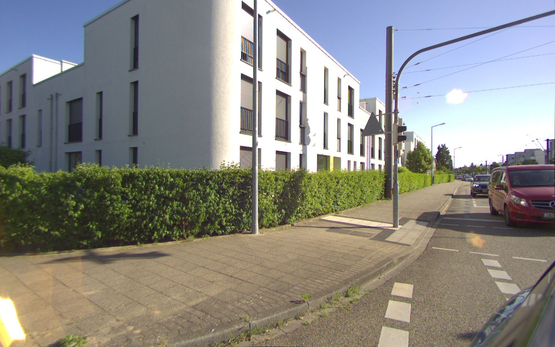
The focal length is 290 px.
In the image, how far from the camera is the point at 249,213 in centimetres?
687

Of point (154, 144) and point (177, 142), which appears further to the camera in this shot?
point (154, 144)

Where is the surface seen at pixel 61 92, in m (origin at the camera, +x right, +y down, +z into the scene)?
(-12.71, -4.50, 17.14)

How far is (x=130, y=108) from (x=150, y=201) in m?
9.23

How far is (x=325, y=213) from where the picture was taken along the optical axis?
10.3m

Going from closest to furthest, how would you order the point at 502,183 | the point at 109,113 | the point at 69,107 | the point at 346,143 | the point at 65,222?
1. the point at 65,222
2. the point at 502,183
3. the point at 109,113
4. the point at 69,107
5. the point at 346,143

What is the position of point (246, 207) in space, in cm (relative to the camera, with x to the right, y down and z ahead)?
(-65, 85, 681)

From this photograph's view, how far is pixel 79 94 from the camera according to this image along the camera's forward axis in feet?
51.8

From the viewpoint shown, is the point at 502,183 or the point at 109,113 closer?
the point at 502,183

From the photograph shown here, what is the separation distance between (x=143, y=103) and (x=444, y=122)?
41.4 m

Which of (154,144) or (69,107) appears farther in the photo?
(69,107)

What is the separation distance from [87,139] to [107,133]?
2.11 metres

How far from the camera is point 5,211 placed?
4962mm

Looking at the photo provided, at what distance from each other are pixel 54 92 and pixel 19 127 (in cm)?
662

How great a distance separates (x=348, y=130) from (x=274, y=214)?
16123 mm

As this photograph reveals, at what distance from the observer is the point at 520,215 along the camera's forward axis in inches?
339

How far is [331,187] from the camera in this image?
10479mm

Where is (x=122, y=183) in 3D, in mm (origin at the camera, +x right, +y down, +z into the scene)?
(-2893, 243, 5499)

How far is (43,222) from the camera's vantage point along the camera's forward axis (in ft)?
16.9

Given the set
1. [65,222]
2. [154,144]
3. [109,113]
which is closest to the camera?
[65,222]

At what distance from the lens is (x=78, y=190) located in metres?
5.14

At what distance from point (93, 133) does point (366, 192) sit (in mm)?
14051

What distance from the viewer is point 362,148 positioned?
25628 mm
